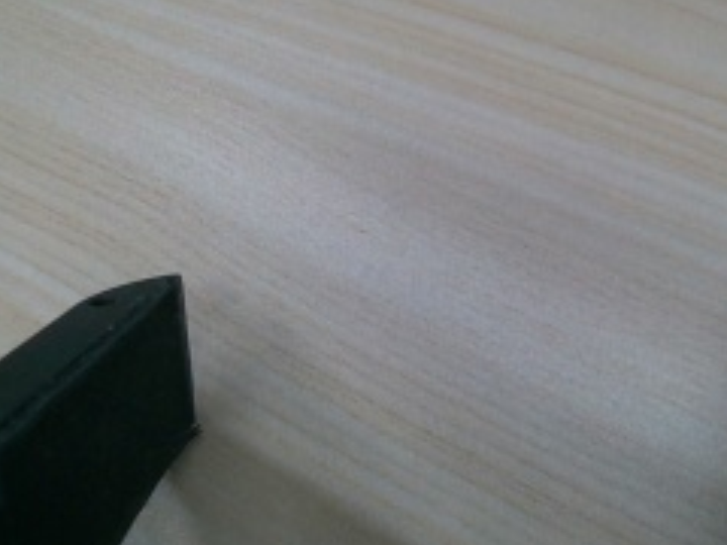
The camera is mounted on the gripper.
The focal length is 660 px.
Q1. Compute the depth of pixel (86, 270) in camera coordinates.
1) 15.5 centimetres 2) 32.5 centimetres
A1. 1) 15.5 centimetres

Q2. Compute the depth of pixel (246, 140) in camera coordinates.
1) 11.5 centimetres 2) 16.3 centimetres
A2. 2) 16.3 centimetres

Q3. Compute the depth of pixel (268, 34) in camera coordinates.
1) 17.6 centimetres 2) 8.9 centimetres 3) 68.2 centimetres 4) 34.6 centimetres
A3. 1) 17.6 centimetres

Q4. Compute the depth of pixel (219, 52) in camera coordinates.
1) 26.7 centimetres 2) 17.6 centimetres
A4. 2) 17.6 centimetres

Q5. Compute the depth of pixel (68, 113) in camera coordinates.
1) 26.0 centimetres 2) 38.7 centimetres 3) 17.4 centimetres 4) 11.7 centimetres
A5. 3) 17.4 centimetres

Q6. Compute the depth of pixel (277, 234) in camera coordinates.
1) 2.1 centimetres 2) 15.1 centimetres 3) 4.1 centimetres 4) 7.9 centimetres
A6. 2) 15.1 centimetres

